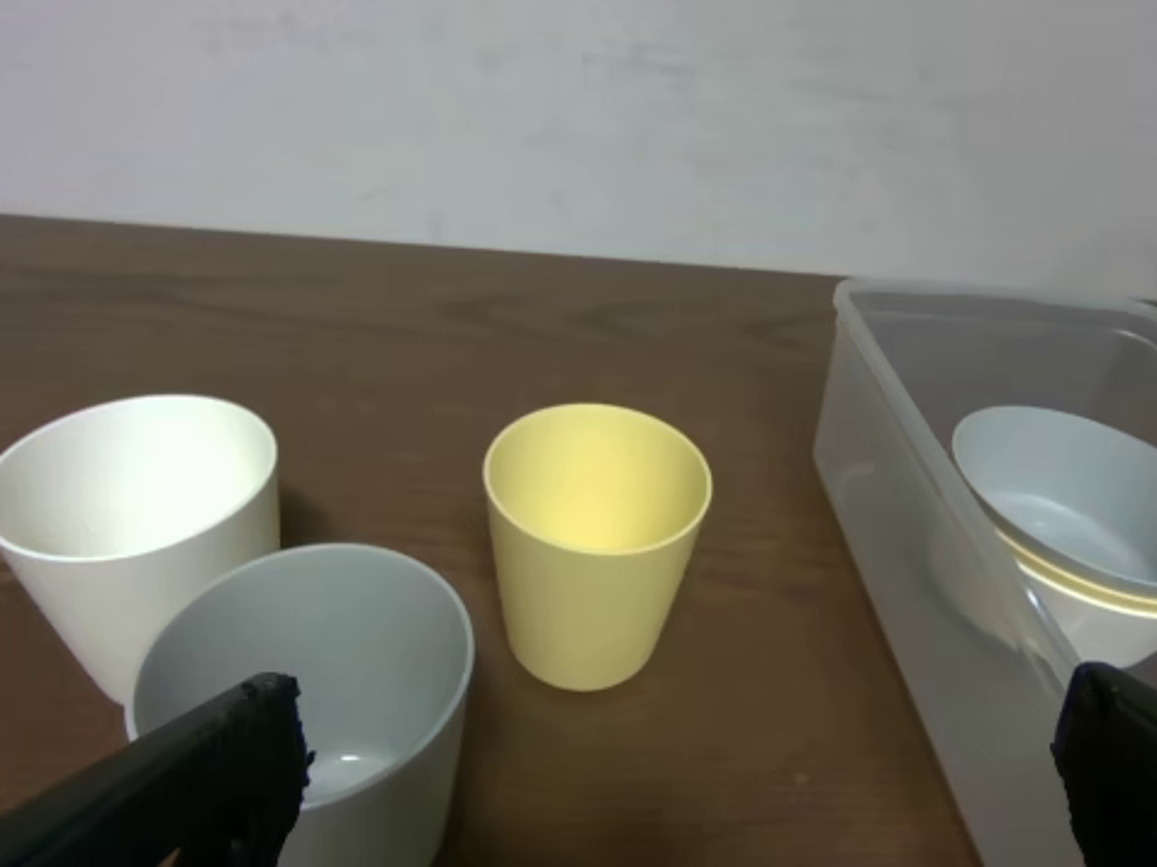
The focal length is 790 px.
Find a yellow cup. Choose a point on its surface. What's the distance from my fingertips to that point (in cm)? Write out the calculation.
Where the fingertips would meet: at (658, 711), depth ≈ 9.5 cm
Yellow cup: at (597, 478), depth ≈ 30.2 cm
Forward = object depth - fingertip depth = 30.2 - 9.5 = 20.7 cm
Right of the fingertips ≈ -2.5 cm
Down from the fingertips ≈ -1.6 cm
Total distance = sqrt(forward^2 + right^2 + down^2) = sqrt(20.7^2 + (-2.5)^2 + (-1.6)^2) = 20.9 cm
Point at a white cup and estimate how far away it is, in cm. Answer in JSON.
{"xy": [127, 498], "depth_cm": 26.6}
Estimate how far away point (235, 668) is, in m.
0.215
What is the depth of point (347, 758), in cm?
25.5
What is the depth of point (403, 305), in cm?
50.8
